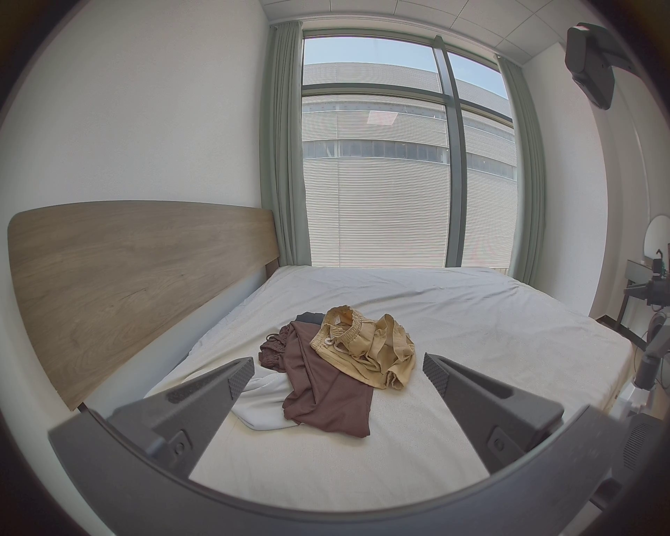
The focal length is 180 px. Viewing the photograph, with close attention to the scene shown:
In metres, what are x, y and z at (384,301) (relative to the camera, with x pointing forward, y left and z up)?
(0.857, -0.243, -0.159)

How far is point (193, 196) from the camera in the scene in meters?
0.608

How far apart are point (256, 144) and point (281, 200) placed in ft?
1.653

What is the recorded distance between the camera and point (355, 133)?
1363 mm

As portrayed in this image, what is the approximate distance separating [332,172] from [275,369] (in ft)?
4.956

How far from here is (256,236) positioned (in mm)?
1110

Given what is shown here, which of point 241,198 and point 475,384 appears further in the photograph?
point 241,198

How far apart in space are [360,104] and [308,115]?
1.604 ft

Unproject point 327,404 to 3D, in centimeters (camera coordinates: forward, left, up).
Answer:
(33.1, 1.6, -29.0)

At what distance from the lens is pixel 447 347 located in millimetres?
513

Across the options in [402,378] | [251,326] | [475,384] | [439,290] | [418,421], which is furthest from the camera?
[439,290]

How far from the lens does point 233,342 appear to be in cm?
52.8

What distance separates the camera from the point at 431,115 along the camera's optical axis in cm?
128.4

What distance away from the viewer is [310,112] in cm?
131.8

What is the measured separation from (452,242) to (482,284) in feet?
2.049

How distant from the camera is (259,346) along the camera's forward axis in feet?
1.740

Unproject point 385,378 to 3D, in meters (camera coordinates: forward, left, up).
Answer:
(0.415, -0.131, -0.285)

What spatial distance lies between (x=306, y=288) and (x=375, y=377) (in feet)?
2.262

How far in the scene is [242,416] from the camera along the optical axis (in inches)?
10.77

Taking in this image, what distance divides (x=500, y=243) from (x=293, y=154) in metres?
2.117

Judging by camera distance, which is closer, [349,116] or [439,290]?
[439,290]

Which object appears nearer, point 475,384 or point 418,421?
point 475,384

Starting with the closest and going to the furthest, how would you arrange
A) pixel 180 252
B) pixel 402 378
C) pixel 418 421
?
pixel 418 421 < pixel 402 378 < pixel 180 252
